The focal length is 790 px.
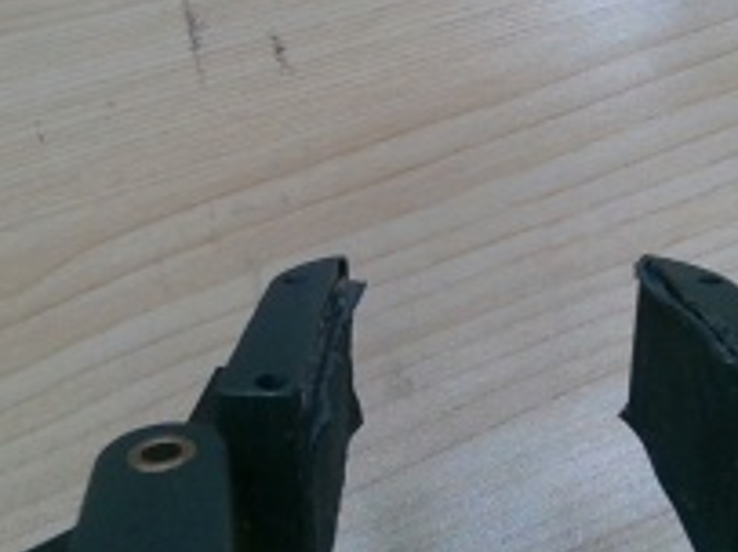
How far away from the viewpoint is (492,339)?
0.156 meters

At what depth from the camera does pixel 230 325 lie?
165 millimetres

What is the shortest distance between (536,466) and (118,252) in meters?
0.102

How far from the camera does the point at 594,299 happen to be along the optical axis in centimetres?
15.7

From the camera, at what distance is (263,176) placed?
7.32 inches

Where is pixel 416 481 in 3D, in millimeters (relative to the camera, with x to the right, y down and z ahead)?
(9, 37, 142)

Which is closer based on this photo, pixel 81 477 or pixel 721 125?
pixel 81 477

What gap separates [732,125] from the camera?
0.581ft

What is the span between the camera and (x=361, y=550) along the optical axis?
0.137 metres

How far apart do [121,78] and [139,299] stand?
71mm

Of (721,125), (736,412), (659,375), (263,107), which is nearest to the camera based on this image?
(736,412)

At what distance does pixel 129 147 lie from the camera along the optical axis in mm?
197

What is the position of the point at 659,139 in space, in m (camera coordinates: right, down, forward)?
(0.067, -0.031, 0.177)

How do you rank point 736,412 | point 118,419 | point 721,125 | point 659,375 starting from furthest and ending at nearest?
point 721,125 → point 118,419 → point 659,375 → point 736,412

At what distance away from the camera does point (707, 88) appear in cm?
18.4

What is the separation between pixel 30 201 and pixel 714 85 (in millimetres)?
165

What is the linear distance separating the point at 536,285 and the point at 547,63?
0.214ft

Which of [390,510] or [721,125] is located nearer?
[390,510]

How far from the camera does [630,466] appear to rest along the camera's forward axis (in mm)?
139

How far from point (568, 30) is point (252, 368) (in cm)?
15.5

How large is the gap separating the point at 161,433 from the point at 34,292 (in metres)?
0.115

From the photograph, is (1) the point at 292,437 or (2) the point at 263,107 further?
(2) the point at 263,107

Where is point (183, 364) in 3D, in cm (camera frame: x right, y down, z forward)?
(-3.7, 1.8, 16.2)
